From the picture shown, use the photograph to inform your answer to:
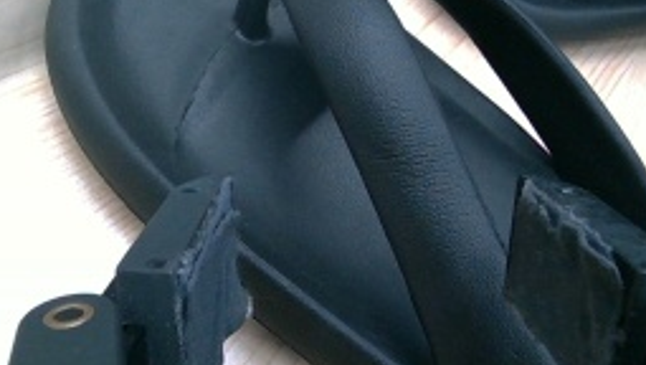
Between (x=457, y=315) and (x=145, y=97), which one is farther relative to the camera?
(x=145, y=97)

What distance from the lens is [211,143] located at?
0.529 ft

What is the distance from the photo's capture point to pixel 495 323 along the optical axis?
0.11 meters

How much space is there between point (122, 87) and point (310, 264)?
75 mm

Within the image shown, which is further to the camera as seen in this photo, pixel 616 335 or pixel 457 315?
pixel 457 315

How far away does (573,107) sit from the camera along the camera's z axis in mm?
174

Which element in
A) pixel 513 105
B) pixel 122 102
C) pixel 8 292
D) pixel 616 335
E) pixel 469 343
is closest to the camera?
pixel 616 335

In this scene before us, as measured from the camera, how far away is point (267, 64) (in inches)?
7.05

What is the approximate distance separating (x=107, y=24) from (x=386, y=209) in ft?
0.34

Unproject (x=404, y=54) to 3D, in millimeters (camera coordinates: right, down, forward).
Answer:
(19, -31, 134)

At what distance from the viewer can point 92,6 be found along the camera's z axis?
169mm

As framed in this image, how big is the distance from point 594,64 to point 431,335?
0.626ft

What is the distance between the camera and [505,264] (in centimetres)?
11.8

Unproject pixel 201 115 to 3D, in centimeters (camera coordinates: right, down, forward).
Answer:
(-3.6, -2.0, 16.5)

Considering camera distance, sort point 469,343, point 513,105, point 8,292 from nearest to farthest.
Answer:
point 469,343 → point 8,292 → point 513,105

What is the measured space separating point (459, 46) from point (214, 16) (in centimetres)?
10.9

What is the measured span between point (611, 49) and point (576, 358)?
0.773 feet

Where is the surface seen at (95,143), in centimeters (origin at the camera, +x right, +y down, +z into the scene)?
(-6.5, -1.1, 15.7)

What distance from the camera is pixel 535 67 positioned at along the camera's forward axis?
6.87 inches

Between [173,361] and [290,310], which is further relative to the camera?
[290,310]

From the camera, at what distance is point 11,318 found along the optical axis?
136 millimetres

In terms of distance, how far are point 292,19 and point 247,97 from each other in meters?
0.04

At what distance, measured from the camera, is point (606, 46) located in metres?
0.27
